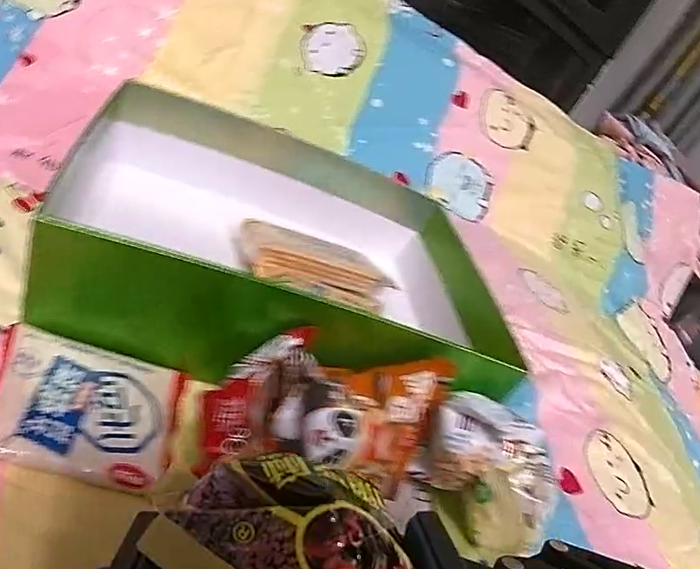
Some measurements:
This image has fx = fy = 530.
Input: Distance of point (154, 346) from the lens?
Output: 9.4in
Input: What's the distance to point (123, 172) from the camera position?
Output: 14.6in
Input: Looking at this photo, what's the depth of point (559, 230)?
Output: 30.2in
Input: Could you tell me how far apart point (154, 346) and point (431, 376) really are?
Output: 5.3in
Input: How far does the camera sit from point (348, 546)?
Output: 3.3in
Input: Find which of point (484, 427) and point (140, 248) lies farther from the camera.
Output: point (484, 427)
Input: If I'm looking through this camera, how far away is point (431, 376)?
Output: 9.8in
